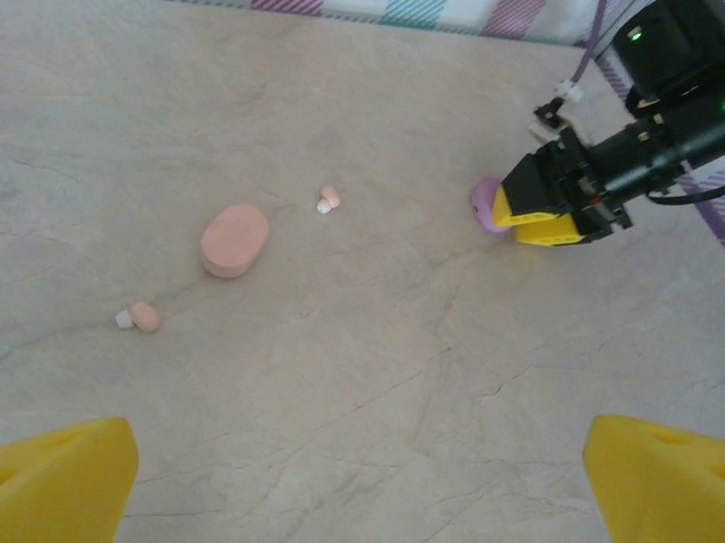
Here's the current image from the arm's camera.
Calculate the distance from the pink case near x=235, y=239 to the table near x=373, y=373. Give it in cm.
about 14.7 centimeters
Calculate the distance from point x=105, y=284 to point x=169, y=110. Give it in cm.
about 17.8 centimeters
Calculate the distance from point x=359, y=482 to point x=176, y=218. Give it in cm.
about 24.1 centimeters
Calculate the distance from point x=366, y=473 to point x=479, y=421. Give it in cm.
about 10.5 centimeters
